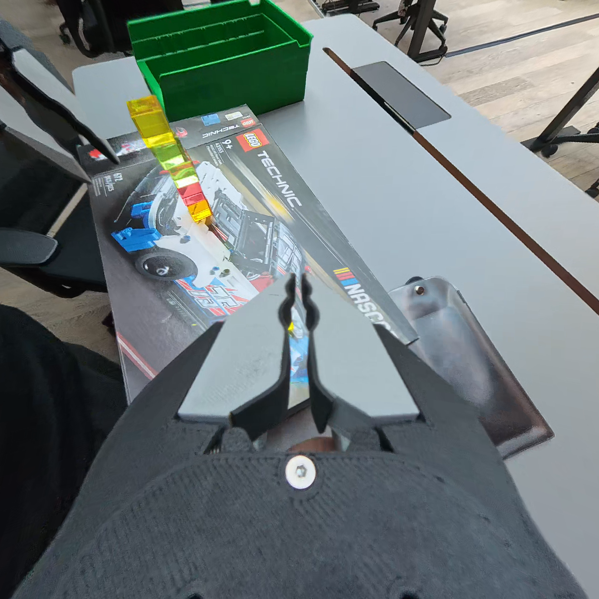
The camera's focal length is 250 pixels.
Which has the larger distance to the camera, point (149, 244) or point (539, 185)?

point (539, 185)

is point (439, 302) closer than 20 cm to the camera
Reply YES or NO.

NO

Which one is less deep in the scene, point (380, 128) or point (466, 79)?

point (380, 128)

